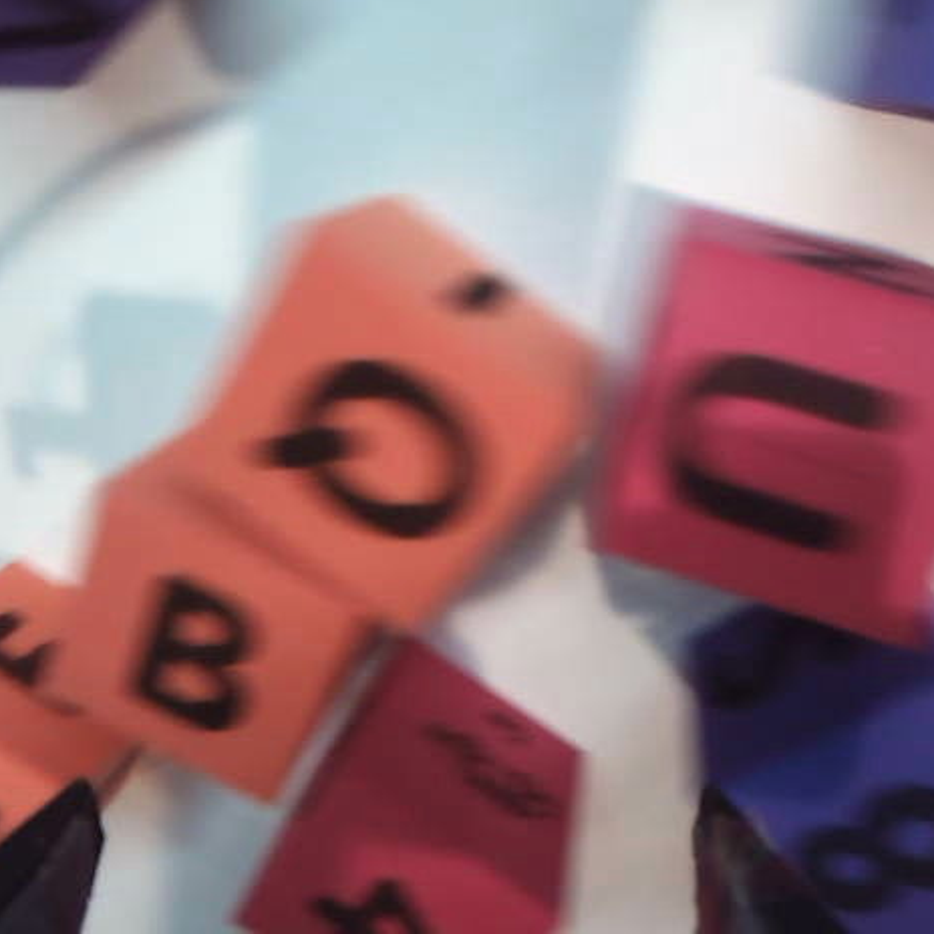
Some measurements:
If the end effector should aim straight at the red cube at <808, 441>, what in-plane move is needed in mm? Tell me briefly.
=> 55 mm right and 18 mm up should do it.
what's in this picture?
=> a blurry close-up of several coloured blocks with black letters and other markings on them, sitting on a pale surface, with dark gripper tips at the bottom edge.
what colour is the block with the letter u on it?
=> pinkish red
